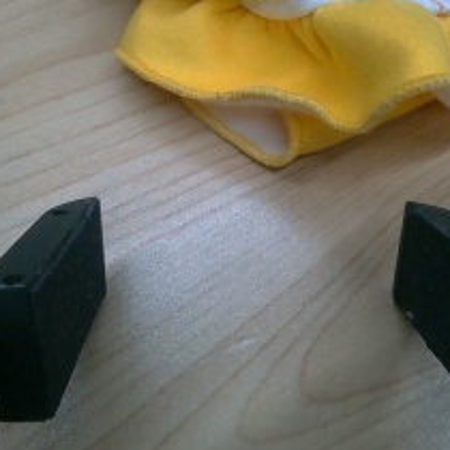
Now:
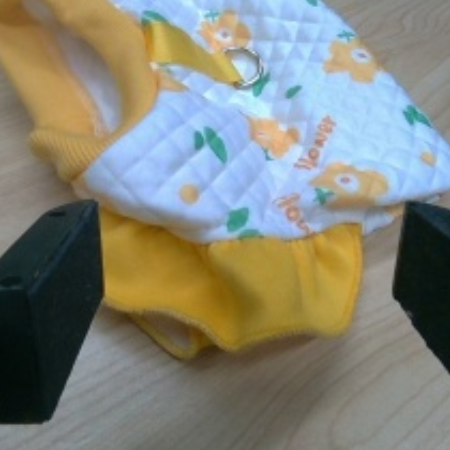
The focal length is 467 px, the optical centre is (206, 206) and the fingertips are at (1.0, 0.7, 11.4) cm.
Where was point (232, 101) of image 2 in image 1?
out of view
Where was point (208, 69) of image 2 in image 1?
out of view
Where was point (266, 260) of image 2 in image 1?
[397, 13]
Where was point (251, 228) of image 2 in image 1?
out of view
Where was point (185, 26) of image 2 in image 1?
out of view
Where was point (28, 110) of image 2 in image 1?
out of view
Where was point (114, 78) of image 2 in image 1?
out of view
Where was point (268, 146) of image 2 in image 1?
out of view
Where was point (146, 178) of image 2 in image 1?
out of view
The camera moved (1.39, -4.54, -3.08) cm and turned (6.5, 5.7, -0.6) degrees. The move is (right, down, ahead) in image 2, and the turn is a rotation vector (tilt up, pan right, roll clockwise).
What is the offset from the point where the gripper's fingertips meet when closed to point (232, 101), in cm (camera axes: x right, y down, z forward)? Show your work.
Same point in image 1: out of view, so can't triangulate
Depth by eye ≈ 20.9 cm
Right of the camera = (x - centre x) * depth / focal length = (232 - 206) * 20.9 / 467 = 1.2 cm
Down from the camera = (y - centre y) * depth / focal length = (101 - 206) * 20.9 / 467 = -4.7 cm
From the fingertips = (right, down, depth) - fingertips = (1.2, -4.7, 20.9) - (1.0, 0.7, 11.4) = (0.2, -5.4, 9.5) cm
Would the fingertips close on that exact spot? no
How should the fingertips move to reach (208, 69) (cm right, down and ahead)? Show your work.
Same point in image 1: out of view, so can't triangulate
Depth by eye ≈ 20.9 cm
Right of the camera = (x - centre x) * depth / focal length = (208 - 206) * 20.9 / 467 = 0.1 cm
Down from the camera = (y - centre y) * depth / focal length = (69 - 206) * 20.9 / 467 = -6.1 cm
From the fingertips = (right, down, depth) - fingertips = (0.1, -6.1, 20.9) - (1.0, 0.7, 11.4) = (-0.9, -6.8, 9.5) cm
Would the fingertips close on that exact spot? no
